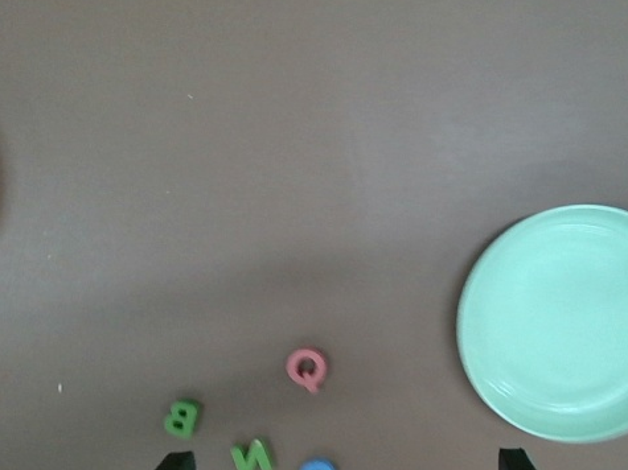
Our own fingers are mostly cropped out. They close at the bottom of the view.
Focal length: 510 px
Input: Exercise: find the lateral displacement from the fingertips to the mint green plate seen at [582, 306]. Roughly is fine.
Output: Relative to the jaws, the side-to-side position of the mint green plate is 188 mm right.
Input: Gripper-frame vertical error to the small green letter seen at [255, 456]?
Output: The gripper's vertical error to the small green letter seen at [255, 456], expressed in its own frame, is 139 mm down.
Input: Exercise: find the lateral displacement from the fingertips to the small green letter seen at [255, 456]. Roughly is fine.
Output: Relative to the jaws, the side-to-side position of the small green letter seen at [255, 456] is 100 mm left.
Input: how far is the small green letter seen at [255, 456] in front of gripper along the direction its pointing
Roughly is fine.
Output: Moving straight along its axis, the tool tip reaches the level of the small green letter seen at [255, 456] after 282 mm.
